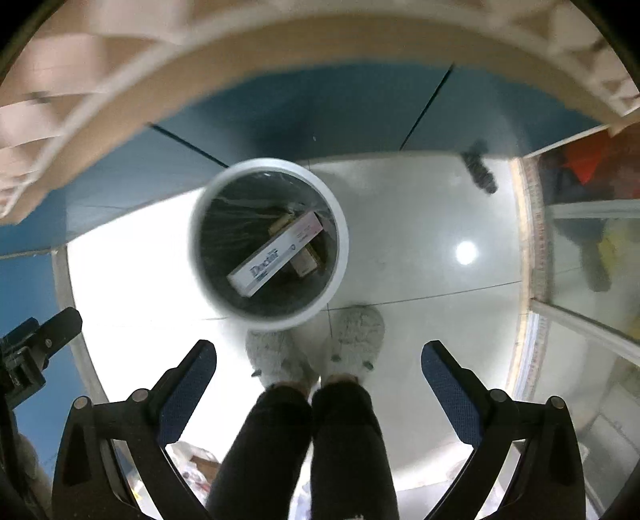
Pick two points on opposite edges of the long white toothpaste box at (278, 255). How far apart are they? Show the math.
Real size ≈ 4.7 cm
Edge pixels: (267, 242), (286, 263)
Size in pixels = √((286 − 267)² + (263 − 242)²) = 28 px
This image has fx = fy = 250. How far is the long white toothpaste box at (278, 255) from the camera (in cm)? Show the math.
Depth = focal length × real size / size in pixels = 250 × 4.7 / 28 = 42.0 cm
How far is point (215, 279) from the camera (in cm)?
37.7
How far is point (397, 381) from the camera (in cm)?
62.1
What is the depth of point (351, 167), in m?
0.543
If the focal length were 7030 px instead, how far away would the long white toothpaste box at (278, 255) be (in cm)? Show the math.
Depth = focal length × real size / size in pixels = 7030 × 4.7 / 28 = 1180.0 cm
